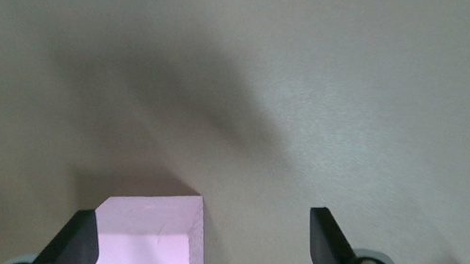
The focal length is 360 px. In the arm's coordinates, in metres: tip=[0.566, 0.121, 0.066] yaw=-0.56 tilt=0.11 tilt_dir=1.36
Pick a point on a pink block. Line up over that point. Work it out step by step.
Pink block: at (149, 262)
Spot straight below the gripper: (215, 172)
Error right in the picture ≈ -0.029 m
Error up in the picture ≈ -0.029 m
Picture right, in the arm's axes = (cos(yaw), sin(yaw)) = (cos(-0.56), sin(-0.56)) = (0.847, -0.531)
Picture up, in the arm's axes = (-sin(yaw), cos(yaw)) = (0.531, 0.847)
Move = error right × picture right + error up × picture up = -0.029 × (0.847, -0.531) + (-0.029) × (0.531, 0.847) = (-0.040, -0.009) m
Target = tip + move = (0.566, 0.121) + (-0.040, -0.009) = (0.526, 0.112) m
Distance to move = √((-0.040)² + (-0.009)²) = 0.041 m
Lined up before moving (within 0.02 m)? 0.041 ≥ 0.02, so no
